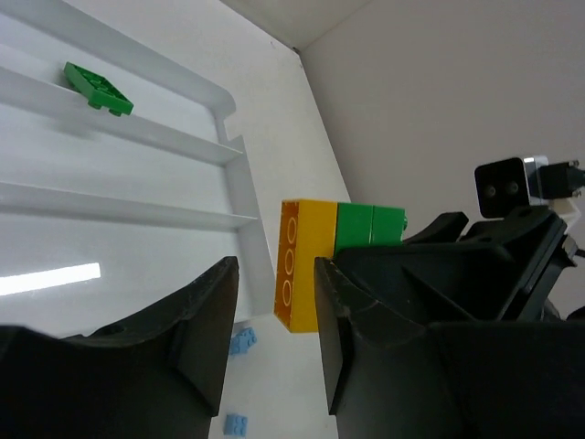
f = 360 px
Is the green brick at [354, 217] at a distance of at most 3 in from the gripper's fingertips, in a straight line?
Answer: yep
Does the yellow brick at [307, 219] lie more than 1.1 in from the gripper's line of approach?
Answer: nope
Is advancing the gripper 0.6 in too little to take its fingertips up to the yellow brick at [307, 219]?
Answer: yep
